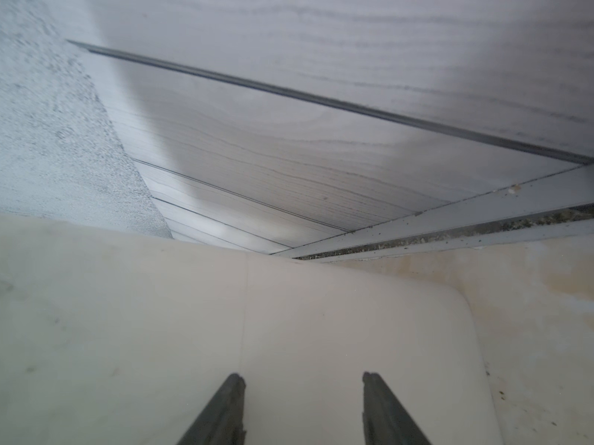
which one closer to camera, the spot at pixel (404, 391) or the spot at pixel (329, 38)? The spot at pixel (329, 38).
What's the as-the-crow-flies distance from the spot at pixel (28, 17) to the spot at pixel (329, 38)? 6.7 inches.
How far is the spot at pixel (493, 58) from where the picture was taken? 3.5 inches.
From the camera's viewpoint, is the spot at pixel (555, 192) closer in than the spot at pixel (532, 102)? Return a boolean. False
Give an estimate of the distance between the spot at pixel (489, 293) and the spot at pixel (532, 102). 4.6 inches.
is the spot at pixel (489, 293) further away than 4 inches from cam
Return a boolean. True
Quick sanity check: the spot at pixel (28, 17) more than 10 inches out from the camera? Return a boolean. False
